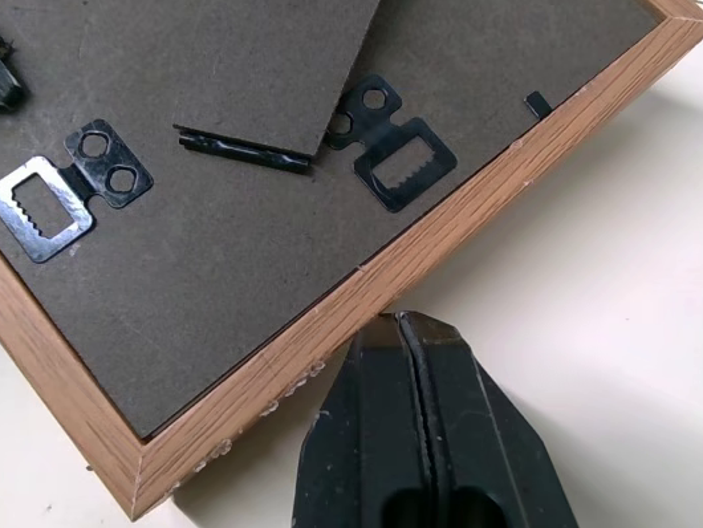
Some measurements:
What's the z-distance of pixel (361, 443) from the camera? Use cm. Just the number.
6
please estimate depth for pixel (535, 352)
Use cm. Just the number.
12
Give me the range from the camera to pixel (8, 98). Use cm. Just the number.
12
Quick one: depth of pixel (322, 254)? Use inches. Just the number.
4
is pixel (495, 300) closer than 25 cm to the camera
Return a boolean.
true
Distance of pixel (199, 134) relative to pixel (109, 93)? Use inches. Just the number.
1
